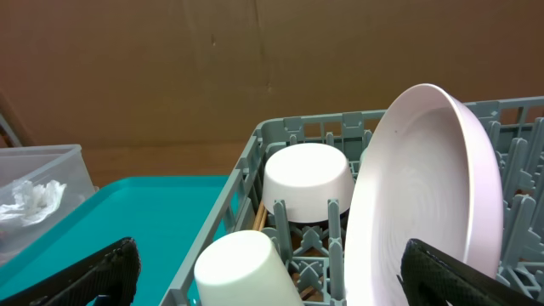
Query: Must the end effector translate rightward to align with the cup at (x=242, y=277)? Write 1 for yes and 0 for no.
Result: 0
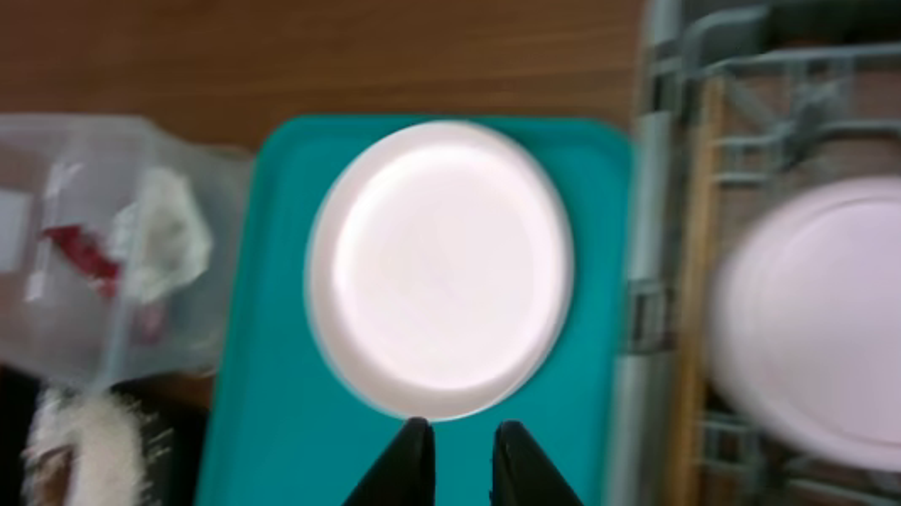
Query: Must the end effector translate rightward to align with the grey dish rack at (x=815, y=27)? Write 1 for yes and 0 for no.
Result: 1
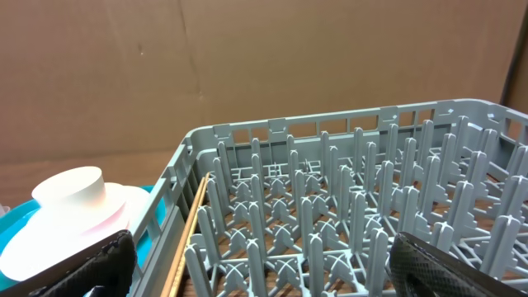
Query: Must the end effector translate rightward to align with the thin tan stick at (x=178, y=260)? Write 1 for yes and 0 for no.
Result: 0
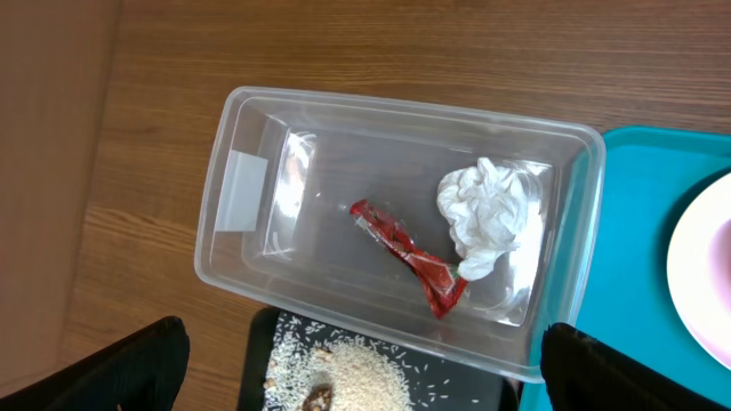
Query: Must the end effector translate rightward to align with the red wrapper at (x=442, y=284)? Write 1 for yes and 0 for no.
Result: 1
